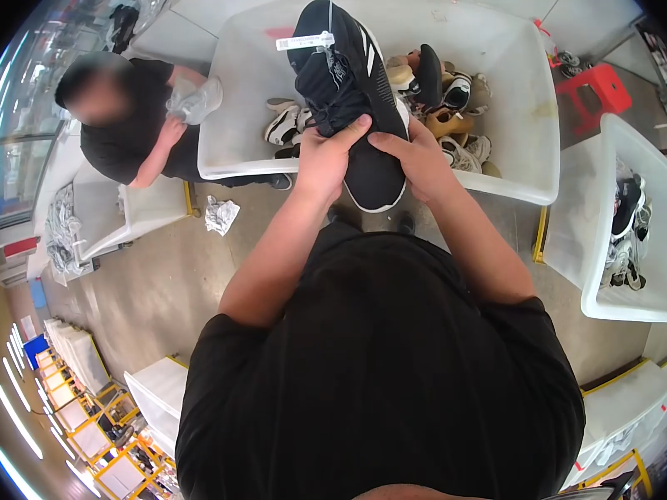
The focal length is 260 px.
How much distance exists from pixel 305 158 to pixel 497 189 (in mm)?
638

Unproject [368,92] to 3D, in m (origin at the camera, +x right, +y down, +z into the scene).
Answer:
(0.039, -0.179, 0.249)

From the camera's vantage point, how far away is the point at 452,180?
0.961 ft

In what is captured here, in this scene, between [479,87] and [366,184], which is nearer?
[366,184]

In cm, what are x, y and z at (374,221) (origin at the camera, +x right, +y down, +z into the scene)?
(24.7, -17.1, 151.0)

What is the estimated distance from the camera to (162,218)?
4.808ft

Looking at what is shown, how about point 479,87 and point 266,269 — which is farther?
point 479,87

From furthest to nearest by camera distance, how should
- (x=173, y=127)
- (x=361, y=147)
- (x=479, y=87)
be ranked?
(x=479, y=87) > (x=173, y=127) > (x=361, y=147)

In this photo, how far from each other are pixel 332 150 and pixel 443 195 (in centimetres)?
14.9

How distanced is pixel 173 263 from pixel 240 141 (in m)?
1.797

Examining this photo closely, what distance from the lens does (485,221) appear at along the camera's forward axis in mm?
308

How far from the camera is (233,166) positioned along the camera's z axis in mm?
850

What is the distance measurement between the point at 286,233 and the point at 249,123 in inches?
41.87

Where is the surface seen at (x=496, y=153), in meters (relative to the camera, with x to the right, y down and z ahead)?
(0.738, -0.451, 0.933)

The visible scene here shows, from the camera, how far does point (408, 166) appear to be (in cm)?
29.4

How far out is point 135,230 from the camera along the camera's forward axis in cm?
127.8

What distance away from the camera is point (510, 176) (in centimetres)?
82.8

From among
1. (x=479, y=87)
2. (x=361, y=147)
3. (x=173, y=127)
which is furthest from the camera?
(x=479, y=87)

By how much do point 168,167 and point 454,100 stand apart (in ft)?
4.787

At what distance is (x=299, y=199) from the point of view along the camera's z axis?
31.5 centimetres

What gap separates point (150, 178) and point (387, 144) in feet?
3.556

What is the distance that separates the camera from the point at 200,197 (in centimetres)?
189.0
